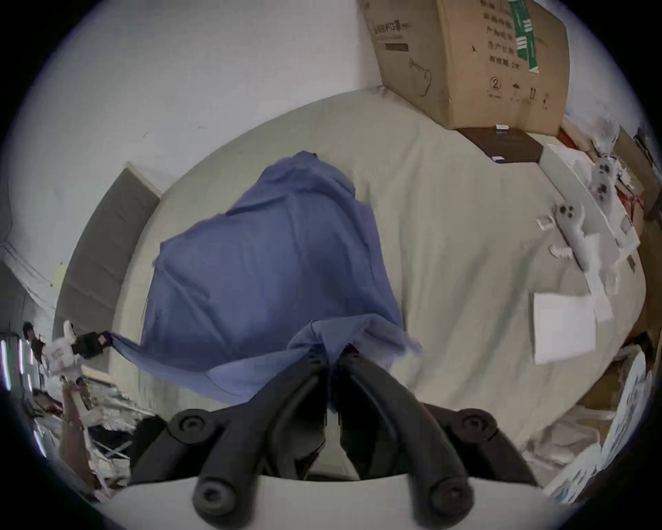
If I'm looking through this camera, how far away is the surface at (277, 259)? I need it in centimeters.
Answer: ~28.9 centimeters
Which of the surface at (384, 140) and the surface at (291, 389) is at the front, depth-wise?
Answer: the surface at (291, 389)
The surface at (291, 389) from the surface at (277, 259), distance? I need it in centimeters.
Answer: ~24.1 centimeters
Depth estimate for the surface at (463, 369), please. I need it in centimeters.
Answer: ~16.0 centimeters
How far off is the surface at (463, 369) from the surface at (384, 140)? I need it in centimeters.
Answer: ~45.4 centimeters
what's the gap in depth from the surface at (410, 316) to the surface at (350, 116)
I need it in centimeters.
Answer: ~29.3 centimeters
